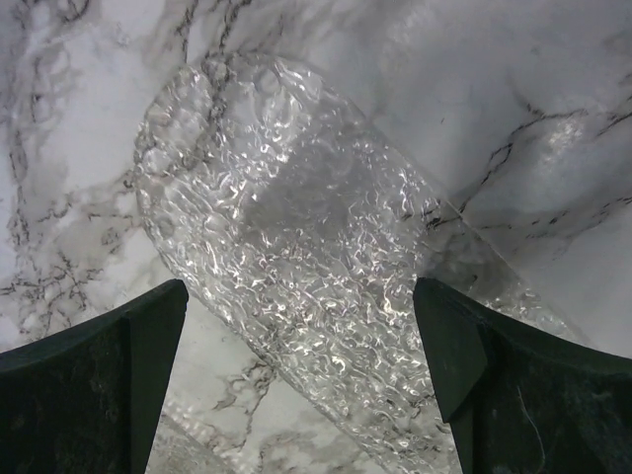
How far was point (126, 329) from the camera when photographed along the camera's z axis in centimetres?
10.1

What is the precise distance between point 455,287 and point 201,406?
164mm

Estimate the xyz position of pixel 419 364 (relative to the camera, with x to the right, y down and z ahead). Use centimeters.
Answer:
(4.5, 5.5, 17.1)

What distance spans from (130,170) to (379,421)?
167 millimetres

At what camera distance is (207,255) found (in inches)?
7.12

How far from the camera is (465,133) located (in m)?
0.129

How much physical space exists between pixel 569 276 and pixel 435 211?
0.172 ft

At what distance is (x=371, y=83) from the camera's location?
131mm

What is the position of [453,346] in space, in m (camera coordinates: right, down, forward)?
(0.039, 0.030, 0.110)

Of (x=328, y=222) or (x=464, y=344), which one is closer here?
(x=464, y=344)

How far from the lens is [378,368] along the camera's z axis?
0.178m

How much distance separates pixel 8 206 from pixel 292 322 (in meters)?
0.169

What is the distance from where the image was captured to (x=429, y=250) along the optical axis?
14.9cm

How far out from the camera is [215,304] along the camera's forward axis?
0.629ft

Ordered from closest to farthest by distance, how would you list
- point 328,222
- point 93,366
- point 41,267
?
point 93,366 < point 328,222 < point 41,267

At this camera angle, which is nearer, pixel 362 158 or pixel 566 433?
pixel 566 433

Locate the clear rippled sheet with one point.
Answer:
(295, 258)

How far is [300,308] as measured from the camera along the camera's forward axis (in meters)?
0.177
